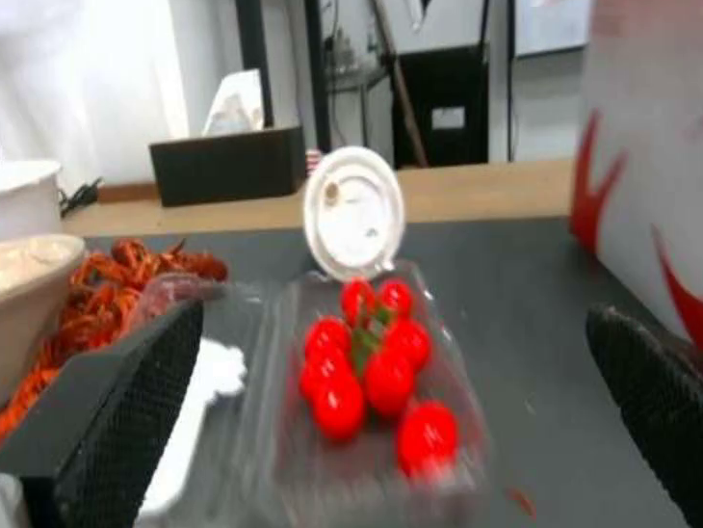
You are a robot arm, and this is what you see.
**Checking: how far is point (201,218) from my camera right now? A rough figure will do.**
Point (201,218) sits about 27 inches away.

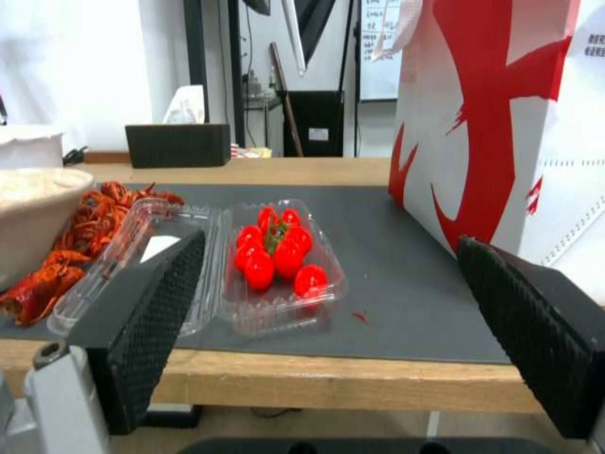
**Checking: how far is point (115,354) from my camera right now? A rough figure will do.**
Point (115,354) sits about 3 inches away.

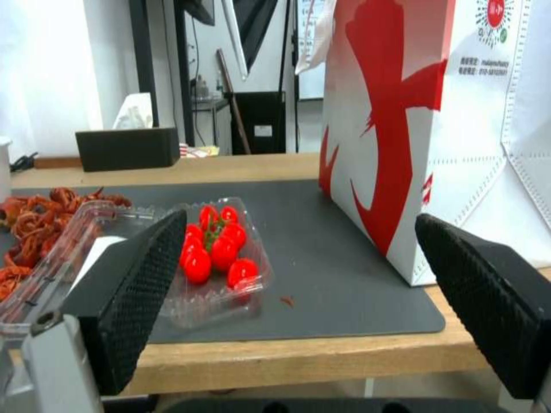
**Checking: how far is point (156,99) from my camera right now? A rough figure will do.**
Point (156,99) sits about 37 inches away.

